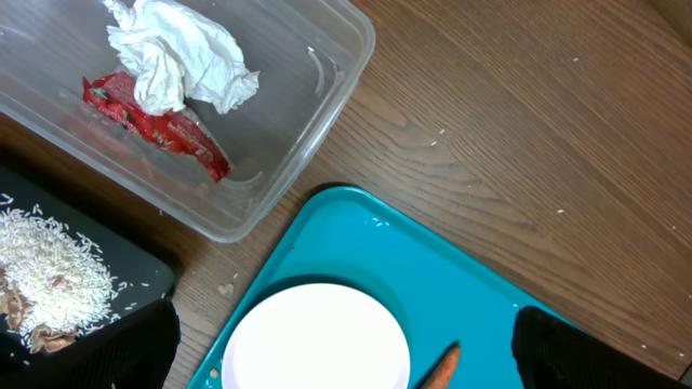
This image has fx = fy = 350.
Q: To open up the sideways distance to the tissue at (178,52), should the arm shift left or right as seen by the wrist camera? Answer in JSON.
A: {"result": "right"}
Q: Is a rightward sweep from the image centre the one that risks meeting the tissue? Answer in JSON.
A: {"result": "no"}
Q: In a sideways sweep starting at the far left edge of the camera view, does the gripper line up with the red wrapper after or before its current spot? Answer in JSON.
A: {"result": "before"}
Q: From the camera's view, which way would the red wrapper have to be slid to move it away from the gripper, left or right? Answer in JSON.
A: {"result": "left"}
